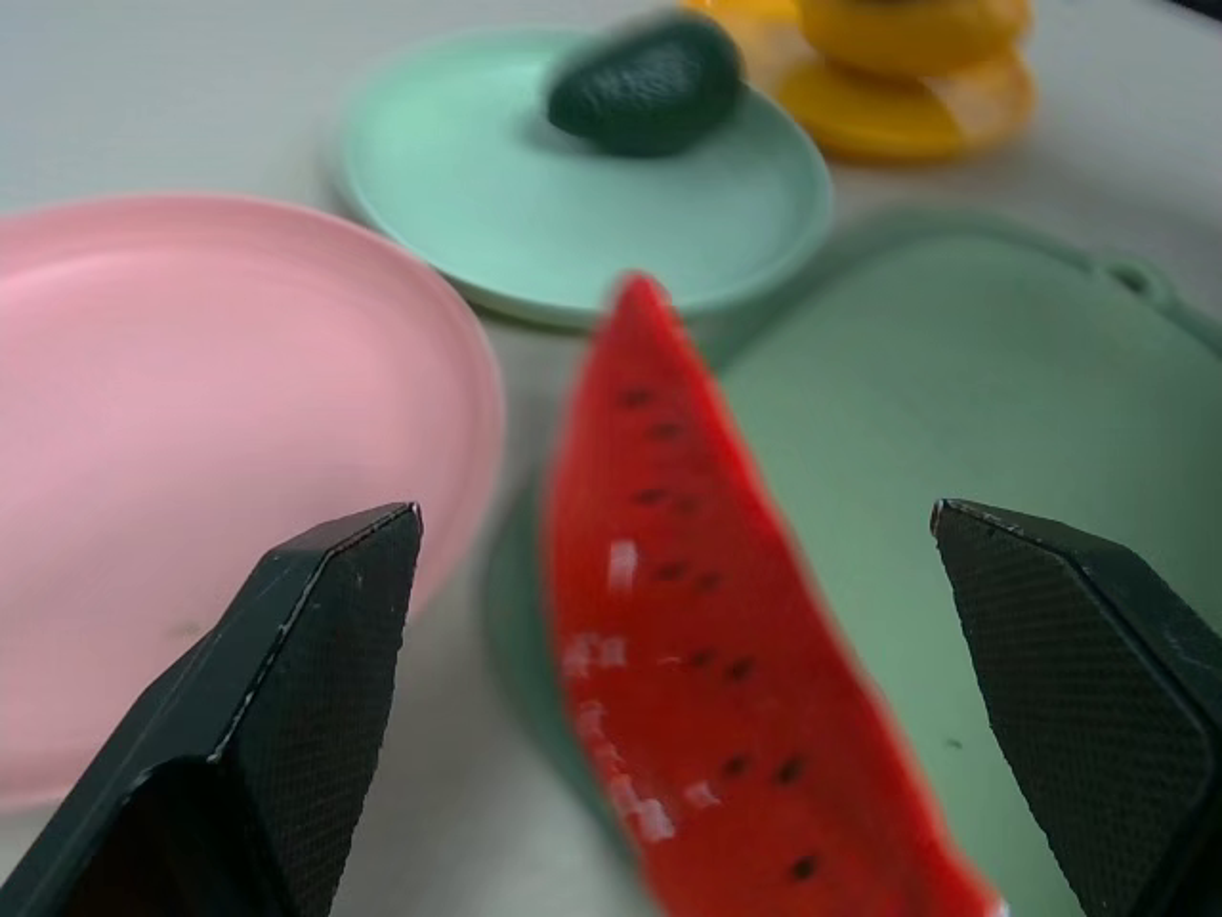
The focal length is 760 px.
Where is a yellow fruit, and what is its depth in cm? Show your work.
Location: (913, 29)
Edges: (806, 39), (1016, 39)
Size in the image = 1016 − 806 = 210 px
Real size ≈ 10.3 cm
Distance = focal length × real size ÷ size in the image = 760 × 10.3 ÷ 210 = 37.3 cm
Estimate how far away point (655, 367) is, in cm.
15.5
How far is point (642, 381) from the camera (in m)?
0.158
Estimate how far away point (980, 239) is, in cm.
32.1
